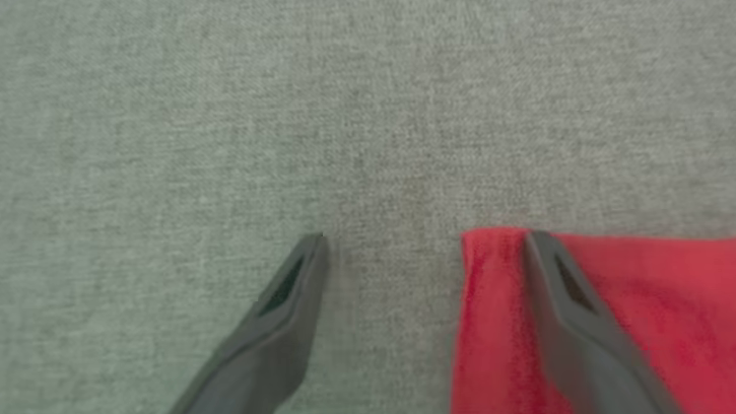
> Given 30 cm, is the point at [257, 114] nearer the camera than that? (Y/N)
Y.
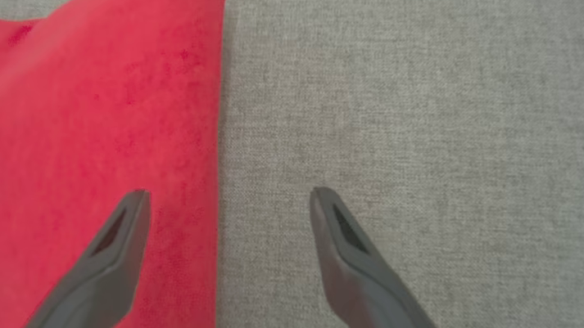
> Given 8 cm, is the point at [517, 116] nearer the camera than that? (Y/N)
N.
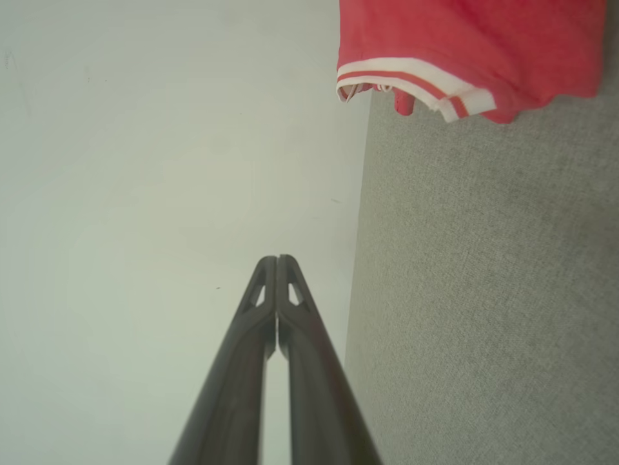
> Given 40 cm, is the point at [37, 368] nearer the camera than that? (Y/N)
N.
